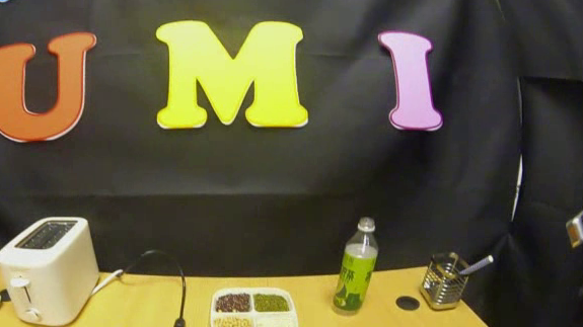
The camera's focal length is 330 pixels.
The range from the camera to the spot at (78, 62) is 0.595 meters.
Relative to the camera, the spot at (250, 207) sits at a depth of 0.710 meters.
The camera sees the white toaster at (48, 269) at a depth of 0.366 meters.
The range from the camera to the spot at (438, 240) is 0.814 meters.
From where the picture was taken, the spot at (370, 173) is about 0.776 meters away.
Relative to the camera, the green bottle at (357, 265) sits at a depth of 0.503 meters.
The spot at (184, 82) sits 0.672 meters from the camera.
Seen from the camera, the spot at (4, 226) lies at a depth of 0.549 meters.
